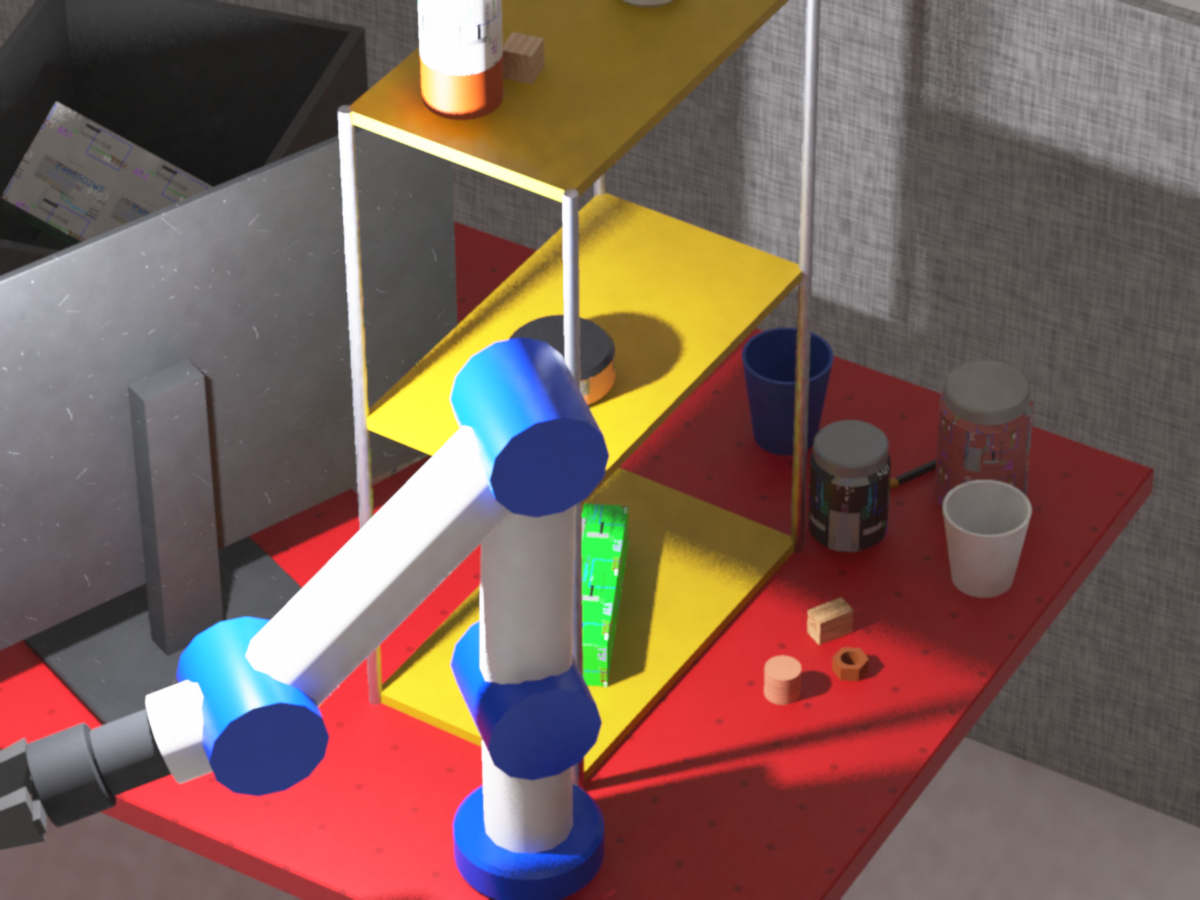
Q1. Width of the jar @ (849, 486) greater than 0.03 meters? Write 1 for yes and 0 for no.
A1. 1

Q2. What distance separates the nut @ (850, 658) from the camera? Reply in plain English.
A2. Relative to the camera, the nut @ (850, 658) sits at a depth of 3.65 meters.

Q3. length the jar @ (849, 486) please
Reply in plain English.
A3. The real-world length of the jar @ (849, 486) comes to approximately 0.11 meters.

